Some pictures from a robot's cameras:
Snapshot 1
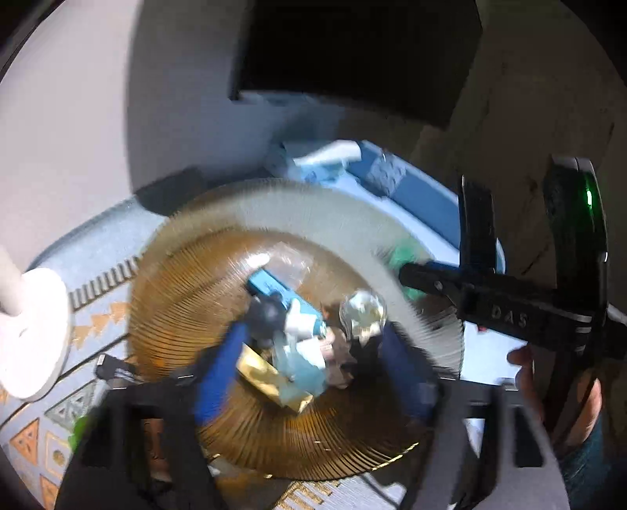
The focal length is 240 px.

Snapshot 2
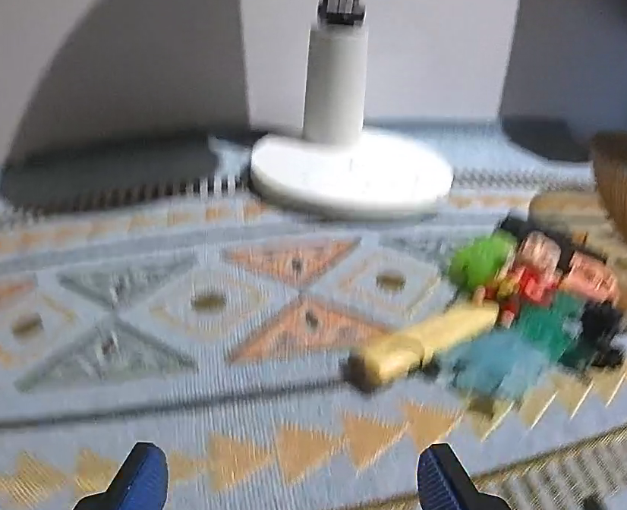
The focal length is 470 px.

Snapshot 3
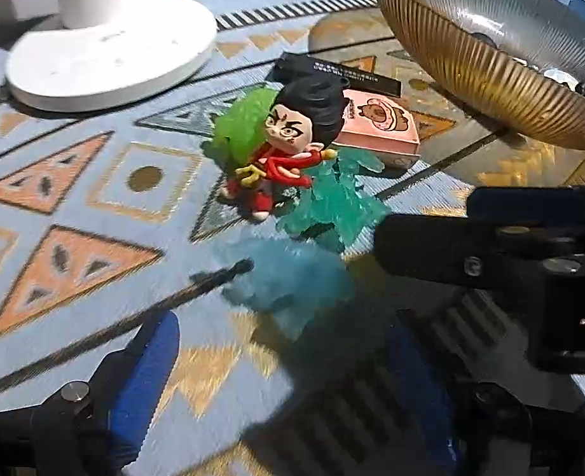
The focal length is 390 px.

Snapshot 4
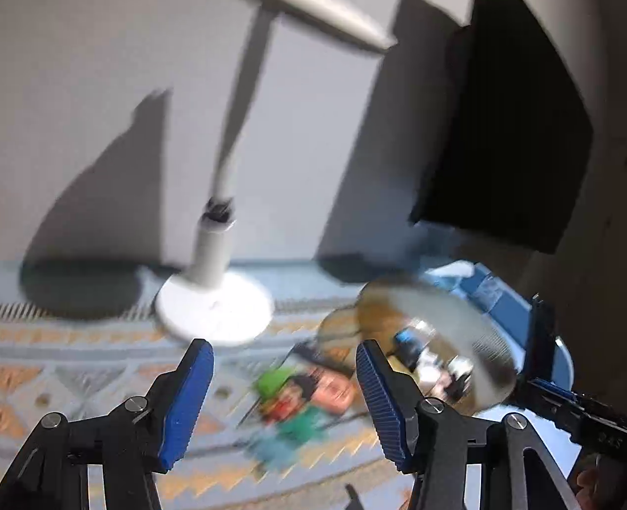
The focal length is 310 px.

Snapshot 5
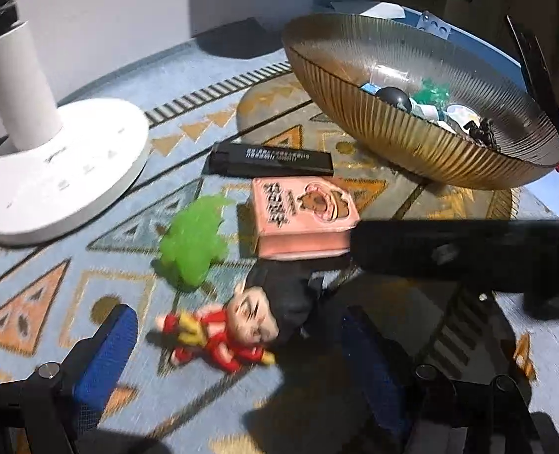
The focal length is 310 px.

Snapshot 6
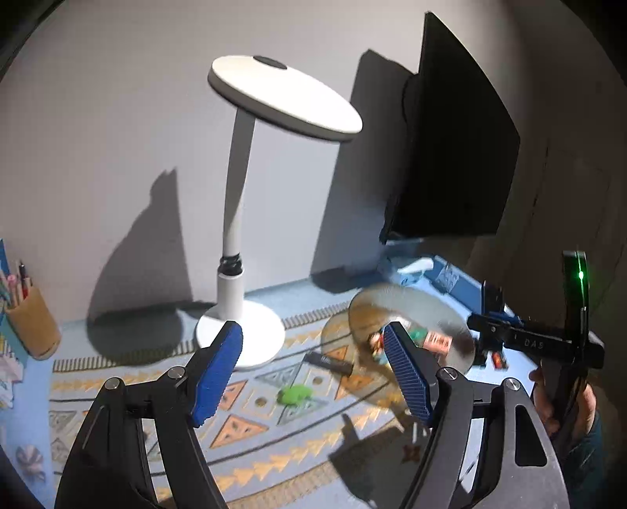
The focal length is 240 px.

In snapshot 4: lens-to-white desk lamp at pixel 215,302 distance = 38.7 cm
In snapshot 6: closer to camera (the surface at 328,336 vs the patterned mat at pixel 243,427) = the patterned mat at pixel 243,427
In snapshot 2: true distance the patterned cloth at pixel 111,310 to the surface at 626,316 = 30.5 cm
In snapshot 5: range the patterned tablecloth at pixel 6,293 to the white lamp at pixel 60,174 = 8.7 cm
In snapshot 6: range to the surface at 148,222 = 31.6 cm
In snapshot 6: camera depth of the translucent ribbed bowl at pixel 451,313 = 46.1 cm
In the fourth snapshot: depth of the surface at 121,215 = 36.7 cm
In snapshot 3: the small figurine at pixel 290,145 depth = 15.6 cm
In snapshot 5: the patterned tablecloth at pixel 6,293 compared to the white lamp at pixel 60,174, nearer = the patterned tablecloth
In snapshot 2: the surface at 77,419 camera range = 16.6 cm
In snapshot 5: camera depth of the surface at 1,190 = 14.7 cm
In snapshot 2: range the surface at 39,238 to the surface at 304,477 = 24.4 cm
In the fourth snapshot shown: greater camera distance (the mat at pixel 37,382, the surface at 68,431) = the mat at pixel 37,382
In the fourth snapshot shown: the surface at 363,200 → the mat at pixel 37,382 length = 55.9 cm
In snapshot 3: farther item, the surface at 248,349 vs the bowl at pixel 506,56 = the bowl at pixel 506,56
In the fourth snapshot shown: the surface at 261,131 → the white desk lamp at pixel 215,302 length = 24.4 cm
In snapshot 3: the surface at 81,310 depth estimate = 13.5 cm
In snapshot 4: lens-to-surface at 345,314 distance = 48.4 cm
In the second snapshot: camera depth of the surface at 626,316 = 24.8 cm
